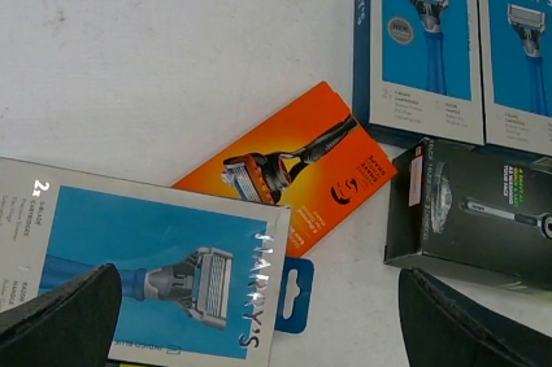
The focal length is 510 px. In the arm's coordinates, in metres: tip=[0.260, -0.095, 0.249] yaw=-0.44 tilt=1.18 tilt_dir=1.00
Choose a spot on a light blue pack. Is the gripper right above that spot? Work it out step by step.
Light blue pack: at (417, 88)
Where the gripper would land: (181, 320)
Gap right in the picture: about 0.188 m
Gap up in the picture: about 0.204 m
Picture right, in the arm's axes = (cos(yaw), sin(yaw)) = (cos(-0.44), sin(-0.44)) = (0.905, -0.426)
Picture up, in the arm's axes = (-sin(yaw), cos(yaw)) = (0.426, 0.905)
Move = gap right * picture right + gap up * picture up = 0.188 * (0.905, -0.426) + 0.204 * (0.426, 0.905) = (0.257, 0.105) m
Goal = tip + move = (0.260, -0.095) + (0.257, 0.105) = (0.517, 0.010) m
Distance to move = sqrt(0.257^2 + 0.105^2) = 0.278 m
Lined up (within 0.02 m)? 0.278 >= 0.02, so no
